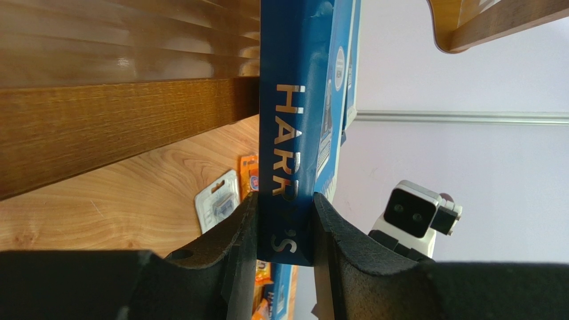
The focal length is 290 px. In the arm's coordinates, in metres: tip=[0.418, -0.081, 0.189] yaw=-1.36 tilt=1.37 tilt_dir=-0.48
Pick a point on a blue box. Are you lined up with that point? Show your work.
Blue box: at (300, 100)
Going straight down, the gripper lands at: (51, 185)
Offset right in the picture ≈ -0.035 m (measured in the arm's xy plane; from this camera angle, the point appears right of the landing spot)
Offset up in the picture ≈ 0.043 m
Picture right, in the arm's axes = (cos(yaw), sin(yaw)) = (cos(-1.36), sin(-1.36)) = (0.209, -0.978)
Picture up, in the arm's axes = (-sin(yaw), cos(yaw)) = (0.978, 0.209)
Move = offset right × picture right + offset up × picture up = -0.035 × (0.209, -0.978) + 0.043 × (0.978, 0.209) = (0.035, 0.043) m
Goal = tip + move = (0.418, -0.081) + (0.035, 0.043) = (0.453, -0.038) m
Length of the move = √(0.035² + 0.043²) = 0.055 m
Lined up (within 0.02 m)? 0.055 ≥ 0.02, so no
